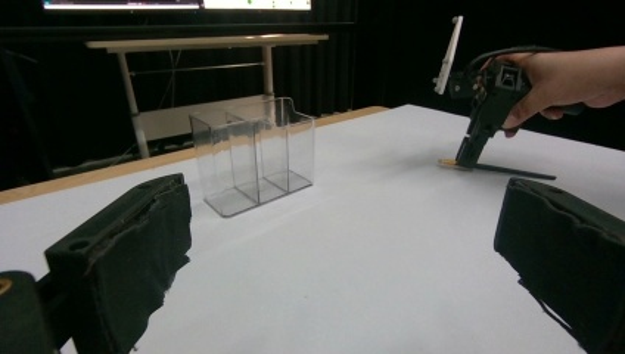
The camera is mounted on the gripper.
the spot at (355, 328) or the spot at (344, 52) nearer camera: the spot at (355, 328)
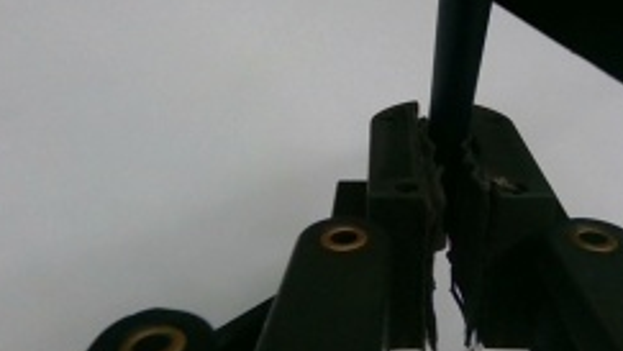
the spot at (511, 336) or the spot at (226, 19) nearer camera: the spot at (511, 336)
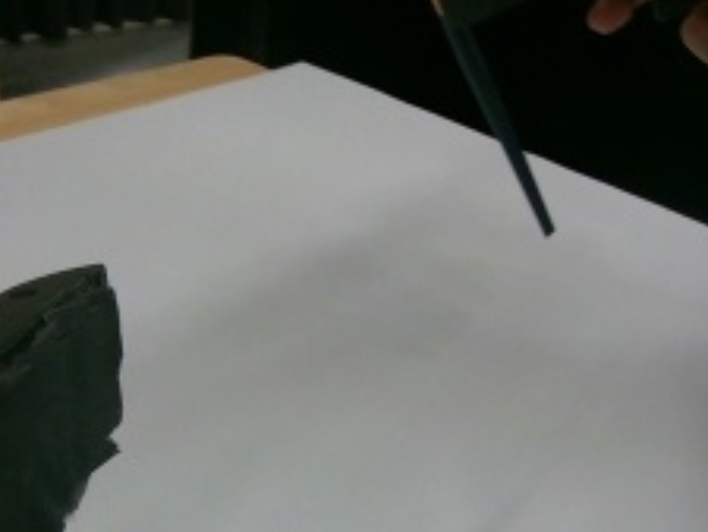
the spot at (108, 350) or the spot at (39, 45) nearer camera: the spot at (108, 350)
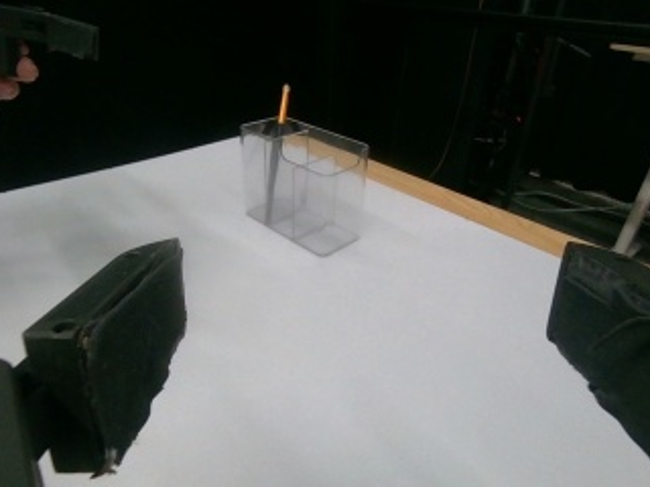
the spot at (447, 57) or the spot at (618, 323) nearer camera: the spot at (618, 323)
